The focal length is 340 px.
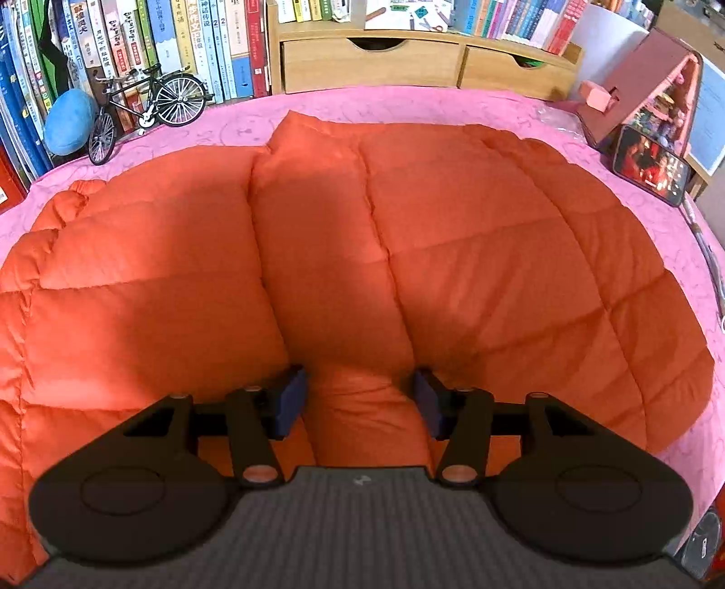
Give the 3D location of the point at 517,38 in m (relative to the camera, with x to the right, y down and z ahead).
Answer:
(0.242, -0.393, 0.372)

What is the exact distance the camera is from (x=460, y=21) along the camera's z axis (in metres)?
0.330

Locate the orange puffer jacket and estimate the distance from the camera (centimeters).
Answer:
(453, 254), 15.9 centimeters

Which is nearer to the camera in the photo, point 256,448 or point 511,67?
point 256,448

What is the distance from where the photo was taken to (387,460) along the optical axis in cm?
12.1

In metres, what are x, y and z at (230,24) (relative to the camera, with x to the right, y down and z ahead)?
(-0.149, -0.304, 0.272)

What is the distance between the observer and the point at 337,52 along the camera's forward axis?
0.313 m

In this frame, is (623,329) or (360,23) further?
(360,23)

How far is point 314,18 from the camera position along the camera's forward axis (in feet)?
1.047

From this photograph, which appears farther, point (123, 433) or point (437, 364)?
point (437, 364)

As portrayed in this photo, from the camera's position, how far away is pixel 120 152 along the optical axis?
0.288 m

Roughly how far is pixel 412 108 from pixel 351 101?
2.81 inches

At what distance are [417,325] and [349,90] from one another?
0.332 metres

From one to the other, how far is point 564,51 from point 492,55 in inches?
7.39

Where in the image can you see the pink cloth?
[408,104]

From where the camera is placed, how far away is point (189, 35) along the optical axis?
267 mm

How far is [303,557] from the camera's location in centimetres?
4.0

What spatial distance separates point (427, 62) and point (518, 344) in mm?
380

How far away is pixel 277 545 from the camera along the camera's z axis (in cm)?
4.2
